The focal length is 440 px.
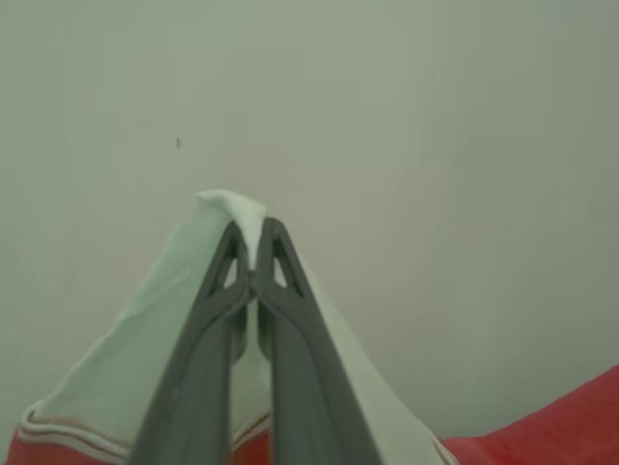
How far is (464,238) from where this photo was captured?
0.520 metres

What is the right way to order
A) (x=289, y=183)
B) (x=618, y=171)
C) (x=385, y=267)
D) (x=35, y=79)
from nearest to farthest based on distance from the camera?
(x=35, y=79) < (x=289, y=183) < (x=385, y=267) < (x=618, y=171)

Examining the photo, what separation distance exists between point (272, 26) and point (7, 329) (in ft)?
1.144

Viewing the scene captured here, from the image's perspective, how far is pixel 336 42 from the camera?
0.406m

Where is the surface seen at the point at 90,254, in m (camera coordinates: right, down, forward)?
(-0.187, 0.020, 0.353)

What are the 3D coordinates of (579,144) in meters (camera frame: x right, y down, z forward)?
(0.320, -0.106, 0.555)

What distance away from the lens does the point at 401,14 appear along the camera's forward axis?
42.8cm

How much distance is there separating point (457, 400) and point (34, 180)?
50.8 centimetres

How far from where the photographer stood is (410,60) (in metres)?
0.443

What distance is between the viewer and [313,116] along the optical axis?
0.411 m

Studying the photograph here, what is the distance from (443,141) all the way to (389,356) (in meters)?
0.238

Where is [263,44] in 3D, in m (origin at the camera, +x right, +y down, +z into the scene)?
(-0.041, -0.170, 0.377)

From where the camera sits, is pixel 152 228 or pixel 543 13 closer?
pixel 152 228

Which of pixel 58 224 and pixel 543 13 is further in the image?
pixel 543 13

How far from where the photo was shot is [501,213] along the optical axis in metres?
0.537

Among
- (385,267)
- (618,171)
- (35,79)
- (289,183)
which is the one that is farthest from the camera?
(618,171)

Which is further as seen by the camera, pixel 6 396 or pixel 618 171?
pixel 618 171

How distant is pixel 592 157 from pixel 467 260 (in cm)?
20.8

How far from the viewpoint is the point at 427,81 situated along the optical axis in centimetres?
45.6

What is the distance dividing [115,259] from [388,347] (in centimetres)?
30.1

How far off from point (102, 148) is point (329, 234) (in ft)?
0.745

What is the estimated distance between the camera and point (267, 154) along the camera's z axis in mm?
399

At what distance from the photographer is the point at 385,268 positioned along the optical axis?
1.564ft
